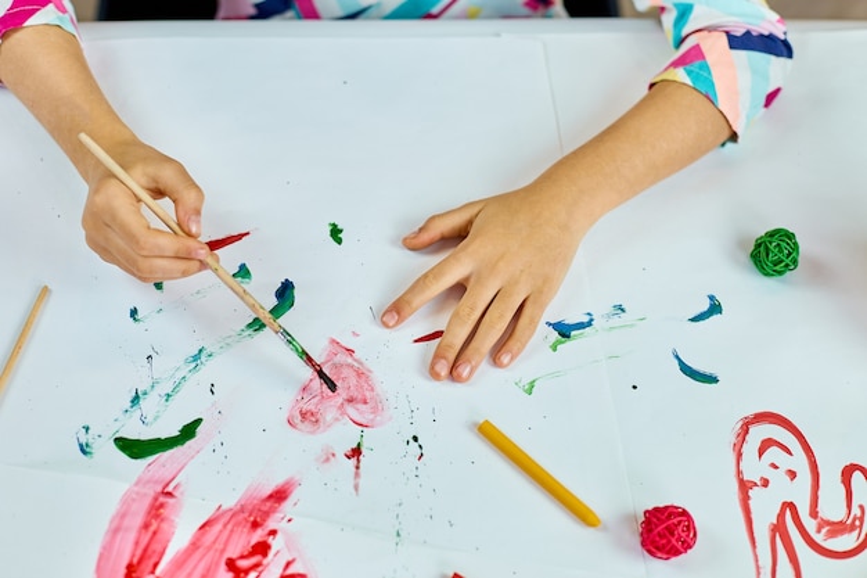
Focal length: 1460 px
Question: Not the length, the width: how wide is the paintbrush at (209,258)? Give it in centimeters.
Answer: 0.6

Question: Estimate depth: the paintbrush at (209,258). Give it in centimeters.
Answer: 77.4

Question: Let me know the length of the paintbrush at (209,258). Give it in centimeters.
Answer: 19.0

